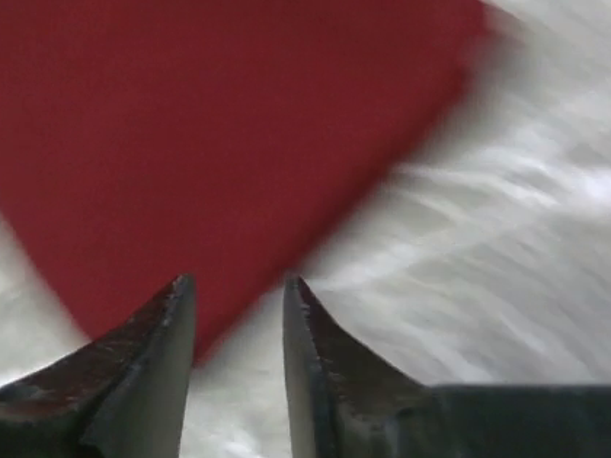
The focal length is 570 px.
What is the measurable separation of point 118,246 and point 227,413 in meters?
0.094

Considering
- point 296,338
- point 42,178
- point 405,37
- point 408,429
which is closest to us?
point 408,429

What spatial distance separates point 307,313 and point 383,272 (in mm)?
124

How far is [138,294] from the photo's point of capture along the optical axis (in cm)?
26.4

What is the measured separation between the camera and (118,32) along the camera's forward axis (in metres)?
0.245

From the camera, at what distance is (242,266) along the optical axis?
24.3 centimetres

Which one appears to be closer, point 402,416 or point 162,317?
point 402,416

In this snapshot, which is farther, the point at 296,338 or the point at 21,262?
the point at 21,262

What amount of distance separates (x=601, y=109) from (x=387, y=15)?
0.266 ft

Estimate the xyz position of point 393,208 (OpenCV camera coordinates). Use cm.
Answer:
(3.4, -0.8, 23.0)

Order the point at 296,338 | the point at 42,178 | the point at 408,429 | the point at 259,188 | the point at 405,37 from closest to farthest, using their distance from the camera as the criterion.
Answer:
the point at 408,429 < the point at 296,338 < the point at 405,37 < the point at 259,188 < the point at 42,178

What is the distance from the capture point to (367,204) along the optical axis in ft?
0.761

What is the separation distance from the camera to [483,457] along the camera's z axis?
0.033 metres

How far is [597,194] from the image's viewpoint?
0.685 ft

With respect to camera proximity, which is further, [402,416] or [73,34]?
[73,34]

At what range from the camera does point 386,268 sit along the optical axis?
9.23 inches

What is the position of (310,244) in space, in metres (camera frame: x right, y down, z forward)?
(0.002, 0.006, 0.233)

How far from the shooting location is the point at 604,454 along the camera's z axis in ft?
0.109

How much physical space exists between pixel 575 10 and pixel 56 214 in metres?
0.238

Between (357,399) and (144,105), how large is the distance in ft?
0.673

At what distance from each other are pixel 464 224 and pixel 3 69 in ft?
0.751

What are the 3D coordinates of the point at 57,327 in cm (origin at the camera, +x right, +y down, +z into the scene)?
(-13.0, 5.2, 29.0)

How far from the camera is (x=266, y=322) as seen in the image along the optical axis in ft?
0.832
